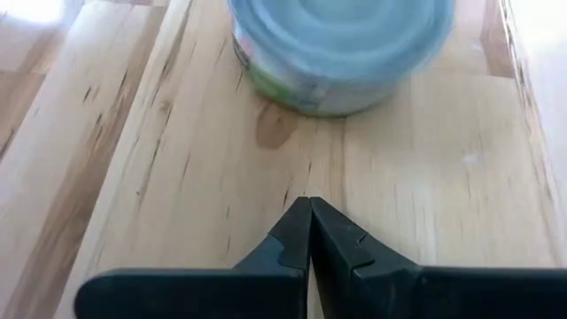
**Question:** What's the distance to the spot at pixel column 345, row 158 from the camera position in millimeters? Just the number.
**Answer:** 120

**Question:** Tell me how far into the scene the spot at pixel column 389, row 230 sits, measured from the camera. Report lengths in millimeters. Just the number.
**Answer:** 110

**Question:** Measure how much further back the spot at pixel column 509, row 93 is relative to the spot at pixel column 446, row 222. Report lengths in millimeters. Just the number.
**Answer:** 23

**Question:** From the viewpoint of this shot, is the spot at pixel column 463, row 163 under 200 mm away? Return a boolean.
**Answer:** true

